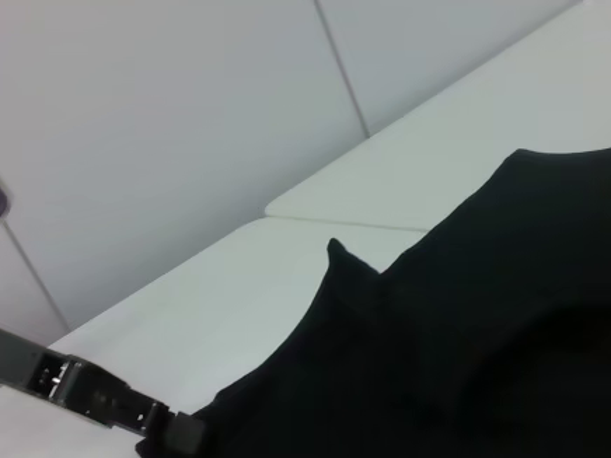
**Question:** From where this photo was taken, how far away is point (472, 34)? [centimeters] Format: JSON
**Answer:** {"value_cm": 104.3}

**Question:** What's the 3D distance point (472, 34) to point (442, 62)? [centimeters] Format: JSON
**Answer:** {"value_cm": 5.7}

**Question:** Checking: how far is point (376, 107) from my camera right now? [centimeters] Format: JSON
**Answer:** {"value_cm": 98.7}

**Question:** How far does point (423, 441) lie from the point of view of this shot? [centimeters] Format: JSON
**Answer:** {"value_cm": 40.5}

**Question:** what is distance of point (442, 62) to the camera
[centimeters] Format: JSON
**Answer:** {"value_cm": 102.6}

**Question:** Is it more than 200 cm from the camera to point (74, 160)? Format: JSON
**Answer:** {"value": false}

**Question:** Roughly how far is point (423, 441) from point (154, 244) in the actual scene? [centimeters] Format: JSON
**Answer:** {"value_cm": 52.3}

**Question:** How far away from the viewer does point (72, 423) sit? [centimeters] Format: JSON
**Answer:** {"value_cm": 60.2}

